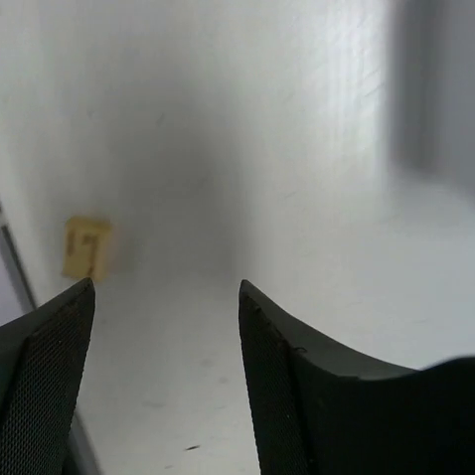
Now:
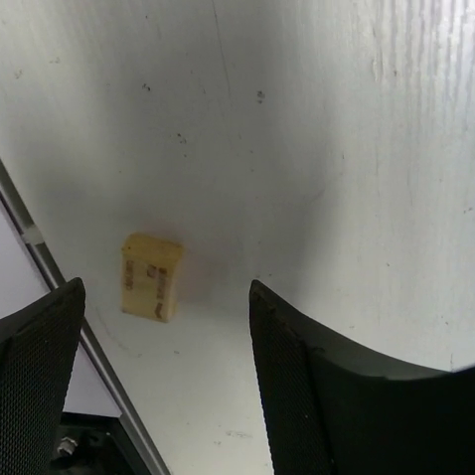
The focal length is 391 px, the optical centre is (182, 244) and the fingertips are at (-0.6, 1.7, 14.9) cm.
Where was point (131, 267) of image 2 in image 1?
[72, 237]
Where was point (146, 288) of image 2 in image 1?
[82, 254]
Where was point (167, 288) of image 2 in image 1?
[97, 253]
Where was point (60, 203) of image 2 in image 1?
[23, 193]
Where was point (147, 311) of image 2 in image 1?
[81, 274]
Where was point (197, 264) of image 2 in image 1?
[120, 239]
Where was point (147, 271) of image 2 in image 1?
[83, 240]
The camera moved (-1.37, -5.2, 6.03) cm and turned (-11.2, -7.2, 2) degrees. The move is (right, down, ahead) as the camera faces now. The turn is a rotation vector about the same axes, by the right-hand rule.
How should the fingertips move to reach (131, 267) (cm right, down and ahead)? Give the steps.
Match in image 1: (72, 237)
Lens distortion: small
With the camera's turn undone = (72, 237) rotated by (11.2, 7.2, -2) degrees = (120, 163)
Disparity in y = 163 - 267 = -104 px
Pixels from centre = 163 - 244 = -81 px
Depth = (focal length * move down - pixels from centre * move ahead) / disparity = (391 * (-5.2) - (-81) * 6.03) / (-104) = (-2033.2 - (-488.43)) / (-104) = -1544.77 / (-104) = 14.9 cm
Right of the camera = (x - centre x) * depth / focal length = (131 - 182) * 14.9 / 391 = -1.9 cm
Down from the camera = (y - centre y) * depth / focal length = (267 - 244) * 14.9 / 391 = 0.9 cm
Offset = (right, down, depth) - fingertips = (-1.9, 0.9, 14.9) - (-0.6, 1.7, 14.9) = (-1.3, -0.8, 0.0) cm
Would closing now pinch that exact spot? yes
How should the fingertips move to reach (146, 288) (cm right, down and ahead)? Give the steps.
Match in image 1: (82, 254)
Lens distortion: small
With the camera's turn undone = (82, 254) rotated by (11.2, 7.2, -2) degrees = (131, 180)
Disparity in y = 180 - 288 = -108 px
Pixels from centre = 180 - 244 = -64 px
Depth = (focal length * move down - pixels from centre * move ahead) / disparity = (391 * (-5.2) - (-64) * 6.03) / (-108) = (-2033.2 - (-385.92)) / (-108) = -1647.28 / (-108) = 15.3 cm
Right of the camera = (x - centre x) * depth / focal length = (146 - 182) * 15.3 / 391 = -1.4 cm
Down from the camera = (y - centre y) * depth / focal length = (288 - 244) * 15.3 / 391 = 1.7 cm
Offset = (right, down, depth) - fingertips = (-1.4, 1.7, 15.3) - (-0.6, 1.7, 14.9) = (-0.8, 0.0, 0.4) cm
Would closing now pinch that exact spot? yes
